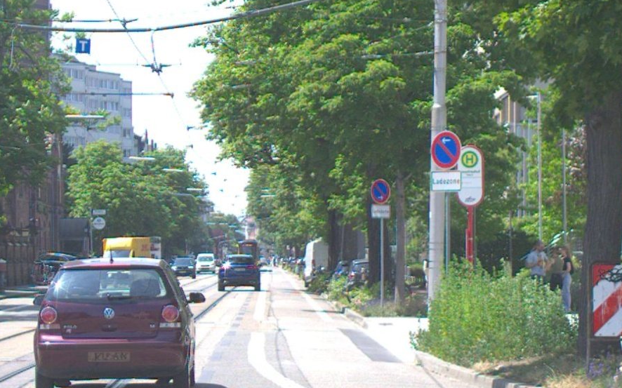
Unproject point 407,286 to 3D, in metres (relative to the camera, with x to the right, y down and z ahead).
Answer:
(2.76, 2.64, 69.16)

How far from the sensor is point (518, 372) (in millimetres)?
29895

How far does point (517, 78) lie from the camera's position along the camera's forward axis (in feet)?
194

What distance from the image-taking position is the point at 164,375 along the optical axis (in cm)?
2403

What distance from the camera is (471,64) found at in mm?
65034

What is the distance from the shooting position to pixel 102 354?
2354 cm

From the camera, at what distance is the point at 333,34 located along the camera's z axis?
60.6 meters

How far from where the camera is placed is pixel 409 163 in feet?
204

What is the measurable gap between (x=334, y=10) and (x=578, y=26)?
128 feet

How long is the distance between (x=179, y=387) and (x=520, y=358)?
807 cm

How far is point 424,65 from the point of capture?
61.5 m

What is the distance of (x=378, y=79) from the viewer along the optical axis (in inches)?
2296

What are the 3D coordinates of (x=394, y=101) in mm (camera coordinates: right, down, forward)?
(2008, -2230, 58743)

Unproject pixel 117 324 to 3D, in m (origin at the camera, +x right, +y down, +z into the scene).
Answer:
(-1.93, 1.29, 23.96)
